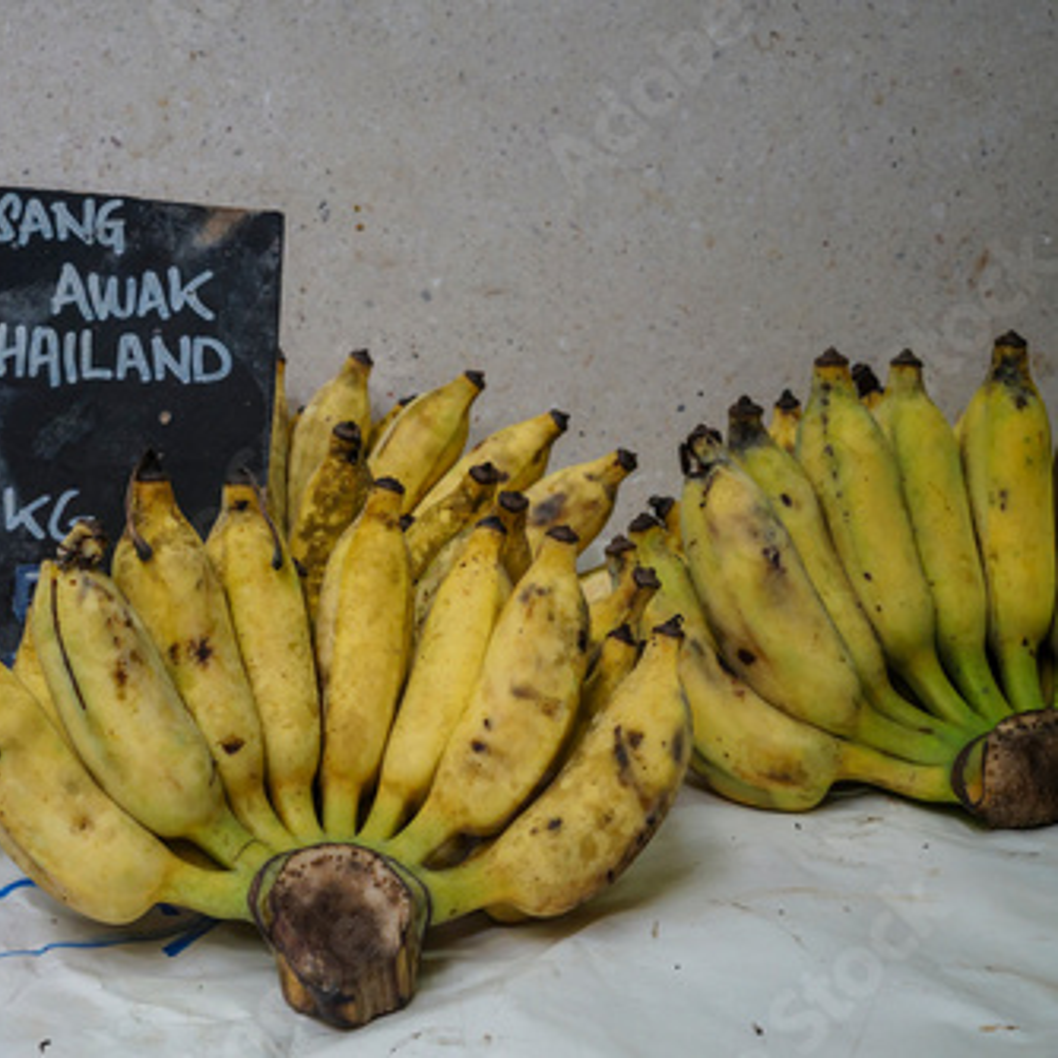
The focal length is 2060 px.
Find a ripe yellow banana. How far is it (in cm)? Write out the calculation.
Position in the image: (194, 641)
Edges: (134, 473), (274, 847)
Span in the image = sqrt((274 - 134)^2 + (847 - 473)^2) = 399 px
Physical span ≈ 13.5 cm
Depth = focal length * physical span / span in the image = 2060 * 13.5 / 399 = 69.7 cm
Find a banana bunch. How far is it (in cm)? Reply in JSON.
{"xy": [334, 695], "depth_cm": 71.1}
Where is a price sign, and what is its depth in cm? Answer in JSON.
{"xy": [77, 381], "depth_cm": 81.5}
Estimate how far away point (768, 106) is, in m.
0.99
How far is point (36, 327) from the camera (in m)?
0.81
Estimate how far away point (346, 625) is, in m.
0.72
